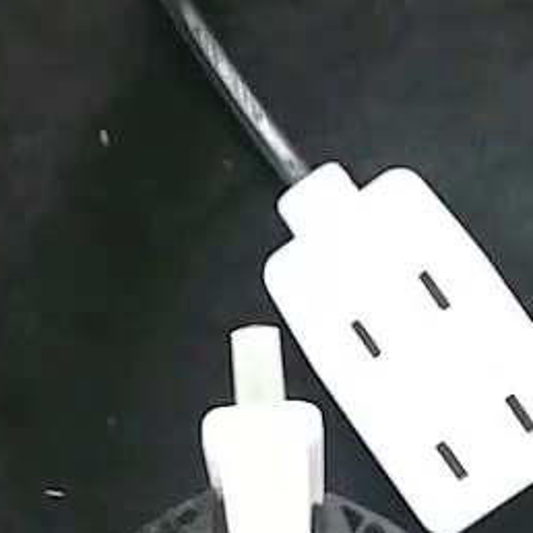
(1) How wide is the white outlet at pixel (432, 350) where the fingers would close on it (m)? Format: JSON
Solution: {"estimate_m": 0.032}
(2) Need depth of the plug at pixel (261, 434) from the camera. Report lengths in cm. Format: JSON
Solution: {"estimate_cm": 12.8}
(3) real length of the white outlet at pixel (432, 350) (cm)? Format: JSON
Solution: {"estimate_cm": 5.9}
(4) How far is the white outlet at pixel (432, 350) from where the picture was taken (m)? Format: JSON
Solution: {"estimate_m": 0.144}
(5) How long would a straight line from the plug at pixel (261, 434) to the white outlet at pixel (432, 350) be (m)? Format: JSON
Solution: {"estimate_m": 0.032}
